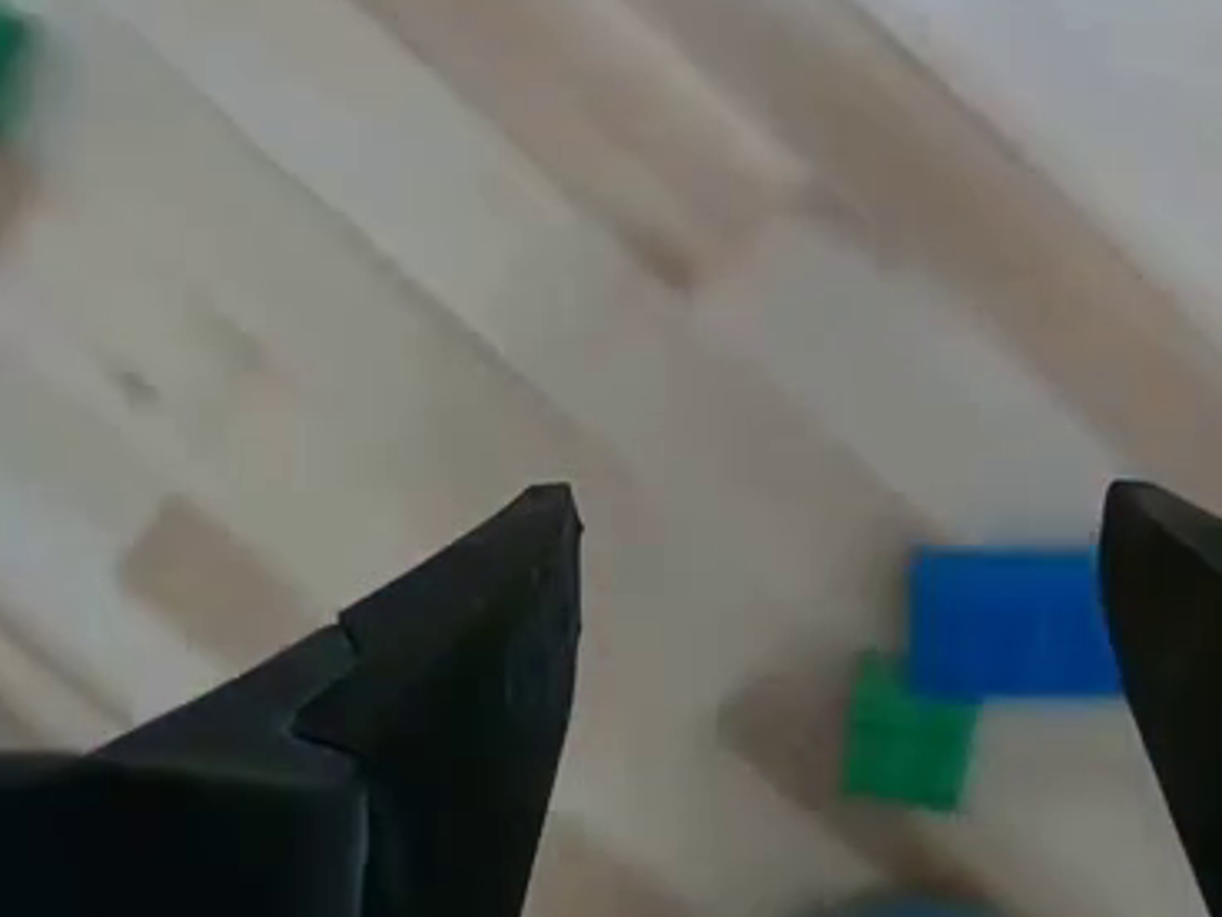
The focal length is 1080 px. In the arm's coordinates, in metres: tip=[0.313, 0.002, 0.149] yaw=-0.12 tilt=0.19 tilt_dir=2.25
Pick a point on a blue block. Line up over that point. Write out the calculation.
Blue block: at (1007, 629)
Where the gripper would land: (867, 289)
Offset right in the picture ≈ 0.036 m
Offset up in the picture ≈ -0.077 m
Picture right, in the arm's axes = (cos(yaw), sin(yaw)) = (cos(-0.12), sin(-0.12)) = (0.993, -0.120)
Picture up, in the arm's axes = (-sin(yaw), cos(yaw)) = (0.120, 0.993)
Move = offset right * picture right + offset up * picture up = 0.036 * (0.993, -0.120) + (-0.077) * (0.120, 0.993) = (0.027, -0.081) m
New position = tip + move = (0.313, 0.002) + (0.027, -0.081) = (0.340, -0.079) m
Length of the move = sqrt(0.027^2 + (-0.081)^2) = 0.085 m
Lined up to begin with (within 0.02 m)? 0.085 >= 0.02, so no
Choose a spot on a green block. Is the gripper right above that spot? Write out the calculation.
Green block: at (911, 732)
Where the gripper would land: (867, 289)
Offset right in the picture ≈ 0.015 m
Offset up in the picture ≈ -0.109 m
Picture right, in the arm's axes = (cos(yaw), sin(yaw)) = (cos(-0.12), sin(-0.12)) = (0.993, -0.120)
Picture up, in the arm's axes = (-sin(yaw), cos(yaw)) = (0.120, 0.993)
Move = offset right * picture right + offset up * picture up = 0.015 * (0.993, -0.120) + (-0.109) * (0.120, 0.993) = (0.002, -0.110) m
New position = tip + move = (0.313, 0.002) + (0.002, -0.110) = (0.315, -0.108) m
Length of the move = sqrt(0.002^2 + (-0.110)^2) = 0.110 m
Lined up (within 0.02 m)? 0.110 >= 0.02, so no
